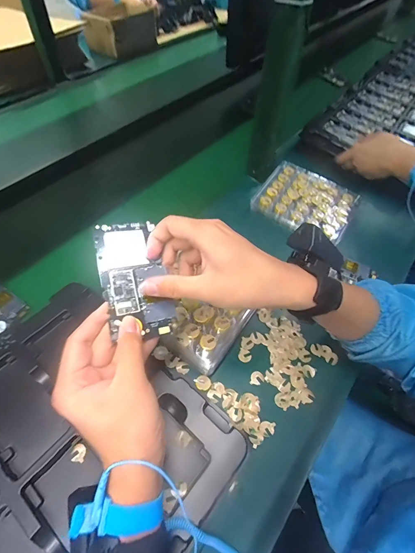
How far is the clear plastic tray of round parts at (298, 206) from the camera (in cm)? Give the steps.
Endpoints: (263, 183), (347, 225)
True size ≈ 18.0 cm
Apparent size = √((347 − 263)² + (225 − 183)²) = 94 px
Focal length ≈ 300 px
Distance = focal length × true size / apparent size = 300 × 18.0 / 94 = 57.4 cm
